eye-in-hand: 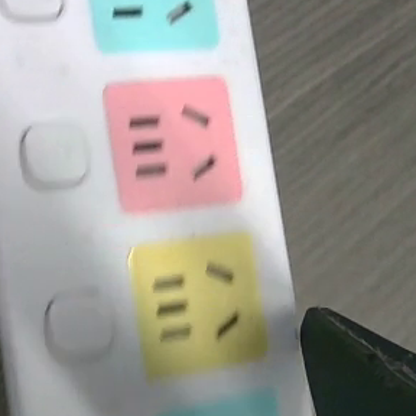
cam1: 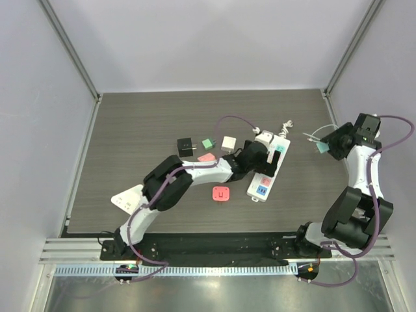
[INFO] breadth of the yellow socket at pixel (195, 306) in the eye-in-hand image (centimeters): 3.2
